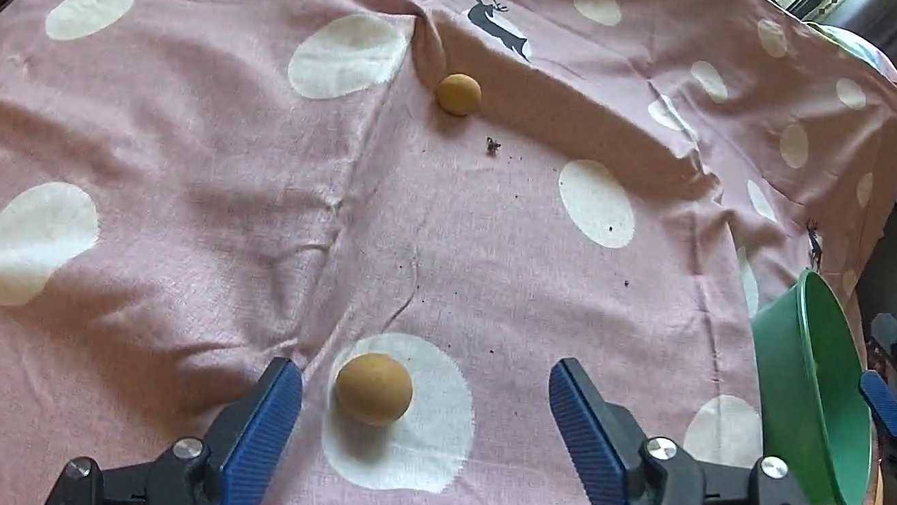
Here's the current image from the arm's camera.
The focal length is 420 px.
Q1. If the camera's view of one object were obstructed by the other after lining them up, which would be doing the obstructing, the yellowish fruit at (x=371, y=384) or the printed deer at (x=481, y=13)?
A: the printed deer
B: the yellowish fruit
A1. B

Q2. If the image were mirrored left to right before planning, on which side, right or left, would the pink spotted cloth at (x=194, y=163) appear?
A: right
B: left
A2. A

